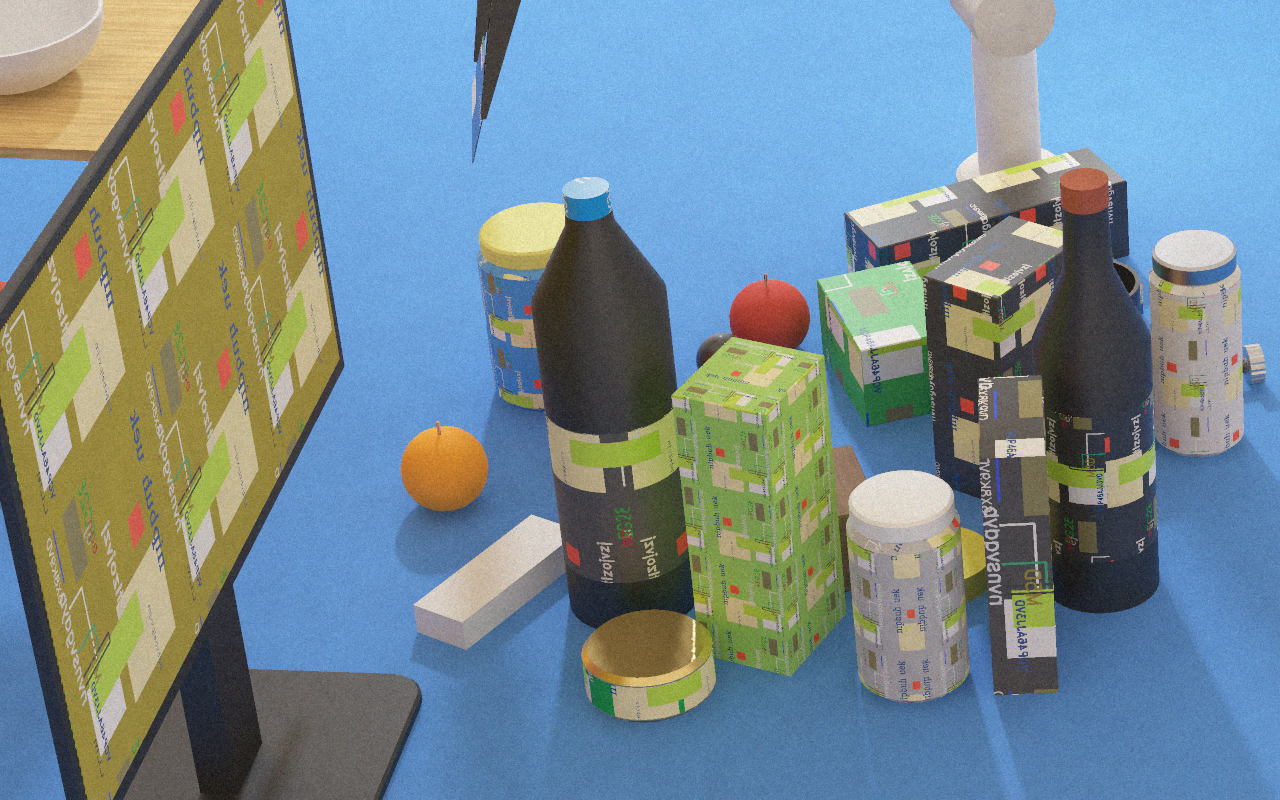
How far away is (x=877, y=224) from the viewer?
280.4 cm

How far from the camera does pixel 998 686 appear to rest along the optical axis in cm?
237.8

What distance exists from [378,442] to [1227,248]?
634 millimetres

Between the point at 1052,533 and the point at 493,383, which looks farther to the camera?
the point at 493,383

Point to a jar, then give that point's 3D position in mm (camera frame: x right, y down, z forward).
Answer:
(907,586), at (167, 116, 2332)

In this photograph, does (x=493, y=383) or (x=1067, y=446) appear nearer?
(x=1067, y=446)

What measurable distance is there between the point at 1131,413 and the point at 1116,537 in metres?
0.090

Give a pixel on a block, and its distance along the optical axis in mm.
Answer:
(493, 584), 2511 mm

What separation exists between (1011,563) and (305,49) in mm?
1205

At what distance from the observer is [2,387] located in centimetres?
194.2

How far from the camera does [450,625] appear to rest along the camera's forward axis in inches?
97.83

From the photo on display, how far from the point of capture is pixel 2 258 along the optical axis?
3.040 meters

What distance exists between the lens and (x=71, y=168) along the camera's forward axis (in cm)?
317.0

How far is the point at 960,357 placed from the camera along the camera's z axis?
8.306 ft

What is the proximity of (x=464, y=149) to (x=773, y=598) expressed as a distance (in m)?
0.838

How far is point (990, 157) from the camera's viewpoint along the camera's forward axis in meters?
2.902

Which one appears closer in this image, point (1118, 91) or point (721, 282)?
point (721, 282)

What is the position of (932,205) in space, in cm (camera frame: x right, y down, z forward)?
(22.1, -14.7, 282.1)

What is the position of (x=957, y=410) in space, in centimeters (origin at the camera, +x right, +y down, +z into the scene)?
(21.7, 0.7, 255.7)
